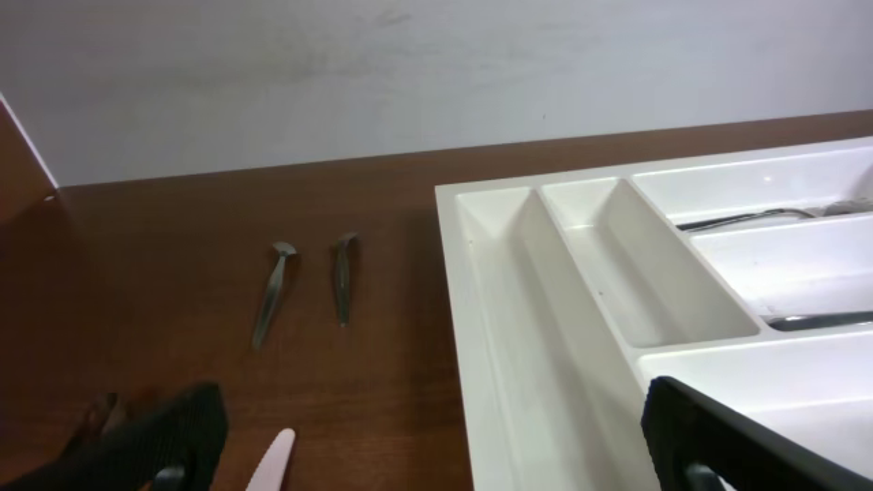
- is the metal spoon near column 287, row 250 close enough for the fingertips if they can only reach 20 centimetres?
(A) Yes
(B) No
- B
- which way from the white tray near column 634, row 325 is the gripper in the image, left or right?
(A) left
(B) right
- A
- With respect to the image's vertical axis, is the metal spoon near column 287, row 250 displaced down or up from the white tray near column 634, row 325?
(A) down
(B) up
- B
